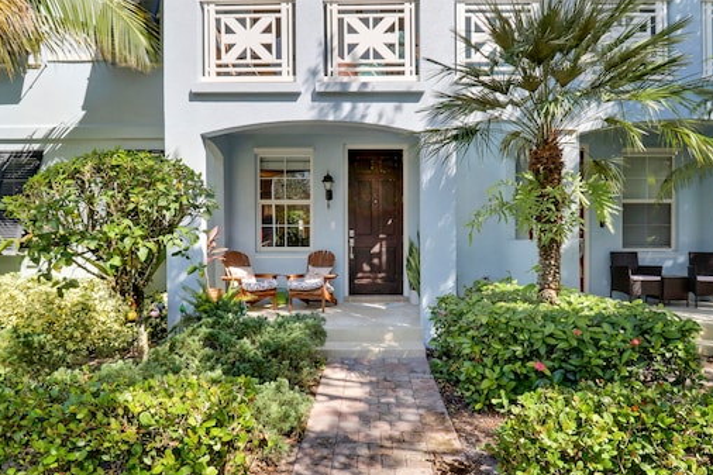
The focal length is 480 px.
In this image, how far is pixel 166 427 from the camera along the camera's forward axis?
119 inches

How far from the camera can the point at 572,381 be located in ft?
14.8

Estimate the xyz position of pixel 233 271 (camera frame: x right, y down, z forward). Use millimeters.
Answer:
(-1979, 542, 7874)

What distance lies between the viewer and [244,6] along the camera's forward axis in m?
7.07

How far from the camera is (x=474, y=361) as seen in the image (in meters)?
4.83

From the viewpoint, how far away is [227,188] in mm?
8844

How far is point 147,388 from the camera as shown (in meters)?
3.32

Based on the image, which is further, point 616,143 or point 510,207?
point 616,143

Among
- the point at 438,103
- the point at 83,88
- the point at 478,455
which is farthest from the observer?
the point at 83,88

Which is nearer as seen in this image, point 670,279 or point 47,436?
point 47,436

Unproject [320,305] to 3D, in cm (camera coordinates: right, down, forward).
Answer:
(-62, 118, 851)

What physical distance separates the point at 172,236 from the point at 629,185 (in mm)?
8171

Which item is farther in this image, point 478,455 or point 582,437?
point 478,455

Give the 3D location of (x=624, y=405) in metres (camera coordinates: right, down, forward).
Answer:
(1.75, 1.09, 3.13)

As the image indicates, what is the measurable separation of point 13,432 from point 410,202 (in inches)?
267

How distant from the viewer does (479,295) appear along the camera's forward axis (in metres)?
5.83

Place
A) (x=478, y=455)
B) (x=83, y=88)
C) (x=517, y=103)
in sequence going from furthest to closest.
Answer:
(x=83, y=88) > (x=517, y=103) > (x=478, y=455)

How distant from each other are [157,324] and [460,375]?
4.37 meters

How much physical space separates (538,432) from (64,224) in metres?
4.50

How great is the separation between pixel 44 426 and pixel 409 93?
5543 mm

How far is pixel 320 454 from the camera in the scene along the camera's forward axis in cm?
396

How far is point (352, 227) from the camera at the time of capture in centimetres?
918

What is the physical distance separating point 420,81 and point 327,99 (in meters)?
1.33
